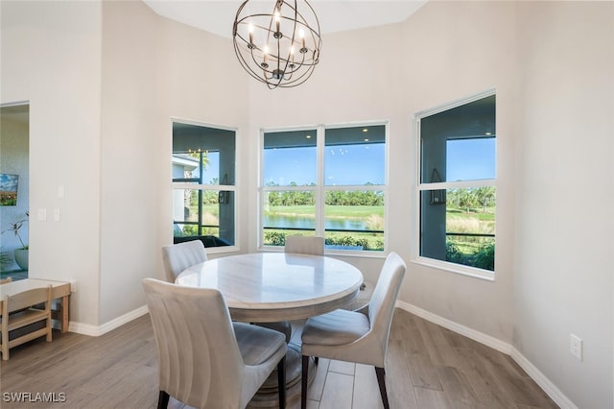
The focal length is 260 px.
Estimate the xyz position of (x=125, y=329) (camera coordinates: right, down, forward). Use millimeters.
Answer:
(-1783, 1228, 2564)

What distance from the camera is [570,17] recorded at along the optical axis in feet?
5.49

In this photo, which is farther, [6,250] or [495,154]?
[6,250]

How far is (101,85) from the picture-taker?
2463 millimetres

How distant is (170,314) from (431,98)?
3.09m

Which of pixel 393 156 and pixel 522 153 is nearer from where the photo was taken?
pixel 522 153

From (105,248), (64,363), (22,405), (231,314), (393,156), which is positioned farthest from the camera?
(393,156)

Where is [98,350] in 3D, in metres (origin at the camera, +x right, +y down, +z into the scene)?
(-1.75, 1.23, 2.19)

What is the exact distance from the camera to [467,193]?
267 centimetres

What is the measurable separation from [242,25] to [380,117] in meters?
2.07

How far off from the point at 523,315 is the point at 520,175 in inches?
44.4

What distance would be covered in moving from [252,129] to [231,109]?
37 cm

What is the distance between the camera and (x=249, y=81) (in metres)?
3.70

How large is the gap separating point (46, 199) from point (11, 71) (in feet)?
4.51

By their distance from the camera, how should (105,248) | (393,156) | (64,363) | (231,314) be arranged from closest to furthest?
(231,314), (64,363), (105,248), (393,156)

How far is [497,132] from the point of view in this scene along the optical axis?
7.66 ft

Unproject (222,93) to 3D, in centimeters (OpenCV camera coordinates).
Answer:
(-114, -149, 351)

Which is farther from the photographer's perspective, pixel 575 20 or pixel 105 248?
pixel 105 248

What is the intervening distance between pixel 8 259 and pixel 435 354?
17.5 feet

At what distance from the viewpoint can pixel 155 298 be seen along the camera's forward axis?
3.62 feet

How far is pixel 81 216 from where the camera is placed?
2506mm

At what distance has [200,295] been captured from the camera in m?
1.01

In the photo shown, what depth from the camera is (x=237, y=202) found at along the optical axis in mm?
3703
